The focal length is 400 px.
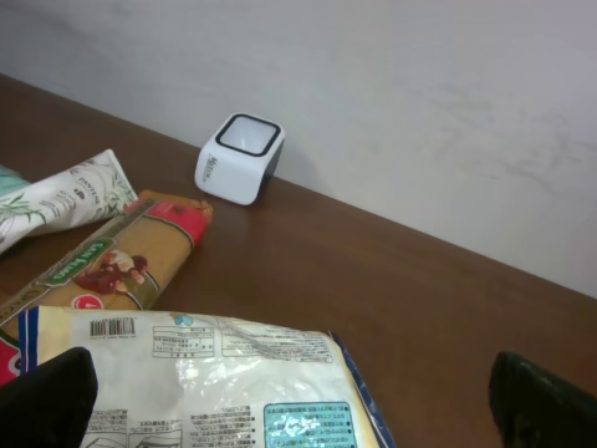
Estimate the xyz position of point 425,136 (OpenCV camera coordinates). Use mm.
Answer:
(179, -124, 571)

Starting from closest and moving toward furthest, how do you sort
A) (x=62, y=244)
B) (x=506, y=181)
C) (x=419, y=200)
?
(x=62, y=244), (x=506, y=181), (x=419, y=200)

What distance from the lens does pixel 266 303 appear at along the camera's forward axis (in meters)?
0.390

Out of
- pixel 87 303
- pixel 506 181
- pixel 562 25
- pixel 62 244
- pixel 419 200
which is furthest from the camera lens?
pixel 419 200

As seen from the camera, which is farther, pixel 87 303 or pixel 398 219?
pixel 398 219

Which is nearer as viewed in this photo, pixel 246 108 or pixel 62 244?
pixel 62 244

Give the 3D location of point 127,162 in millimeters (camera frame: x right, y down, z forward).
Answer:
(-245, -88, 573)

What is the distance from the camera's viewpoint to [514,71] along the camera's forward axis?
0.506m

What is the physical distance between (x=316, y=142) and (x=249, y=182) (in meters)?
0.150

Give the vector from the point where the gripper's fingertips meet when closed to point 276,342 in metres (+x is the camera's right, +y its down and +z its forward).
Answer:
(-0.014, 0.052, 0.198)

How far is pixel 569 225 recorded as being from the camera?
560 millimetres

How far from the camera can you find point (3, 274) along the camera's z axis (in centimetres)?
33.1

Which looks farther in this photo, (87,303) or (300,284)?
(300,284)

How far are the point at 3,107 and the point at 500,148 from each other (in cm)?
75.4

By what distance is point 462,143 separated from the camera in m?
0.560

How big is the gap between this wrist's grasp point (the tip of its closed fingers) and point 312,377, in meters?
0.196

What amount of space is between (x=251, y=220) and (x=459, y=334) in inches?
10.88

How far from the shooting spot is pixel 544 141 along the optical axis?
1.731ft

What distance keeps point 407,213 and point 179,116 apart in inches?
16.07

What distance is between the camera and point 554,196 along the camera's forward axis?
551mm

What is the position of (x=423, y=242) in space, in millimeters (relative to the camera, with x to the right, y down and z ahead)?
(184, 27, 599)

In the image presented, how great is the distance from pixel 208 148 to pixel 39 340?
1.127ft

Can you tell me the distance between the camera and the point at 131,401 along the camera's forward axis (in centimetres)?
22.7

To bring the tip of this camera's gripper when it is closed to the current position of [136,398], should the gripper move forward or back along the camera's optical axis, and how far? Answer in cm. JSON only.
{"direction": "forward", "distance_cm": 13.4}

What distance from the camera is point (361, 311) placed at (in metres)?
0.417

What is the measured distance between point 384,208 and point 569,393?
22.45 inches

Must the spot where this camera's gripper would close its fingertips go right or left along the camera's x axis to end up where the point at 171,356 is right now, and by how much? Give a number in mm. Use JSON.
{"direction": "left", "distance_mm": 78}
